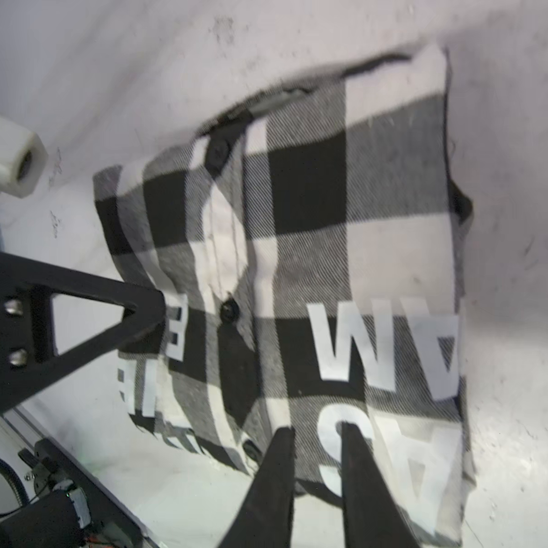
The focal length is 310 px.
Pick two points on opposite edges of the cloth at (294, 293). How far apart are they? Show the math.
Actual size ~ 20.9 cm
Edge pixels: (268, 91), (321, 499)
Size in pixels = sqrt((321 - 268)**2 + (499 - 91)**2) = 411 px
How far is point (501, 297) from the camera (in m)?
0.141
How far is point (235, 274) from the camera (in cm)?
15.8
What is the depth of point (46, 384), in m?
0.136
